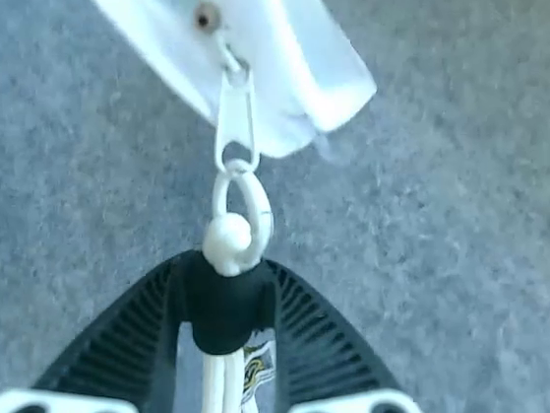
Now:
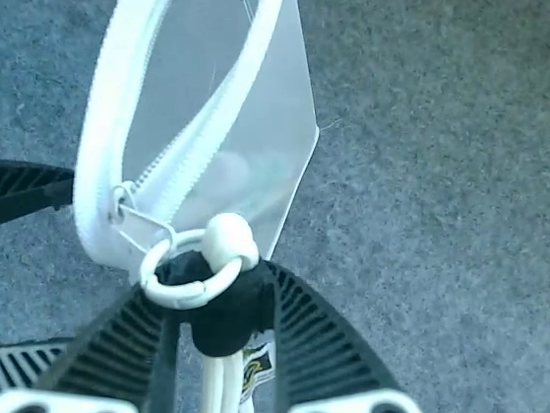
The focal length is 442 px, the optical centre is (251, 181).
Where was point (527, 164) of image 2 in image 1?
out of view
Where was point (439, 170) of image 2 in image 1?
out of view
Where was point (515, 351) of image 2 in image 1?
out of view
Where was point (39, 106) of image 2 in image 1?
[136, 100]
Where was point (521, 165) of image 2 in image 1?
out of view
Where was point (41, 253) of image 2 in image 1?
[81, 282]
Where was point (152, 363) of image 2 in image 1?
on the gripper
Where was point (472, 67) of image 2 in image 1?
out of view
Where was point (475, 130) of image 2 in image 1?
out of view
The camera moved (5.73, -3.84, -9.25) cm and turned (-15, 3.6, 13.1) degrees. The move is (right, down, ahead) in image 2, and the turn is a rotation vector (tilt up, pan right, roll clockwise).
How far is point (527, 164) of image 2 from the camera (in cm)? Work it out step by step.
Same point in image 1: out of view, so can't triangulate
Estimated depth ≈ 34.2 cm
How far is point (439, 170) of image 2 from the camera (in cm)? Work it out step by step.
Same point in image 1: out of view, so can't triangulate
Estimated depth ≈ 33.7 cm
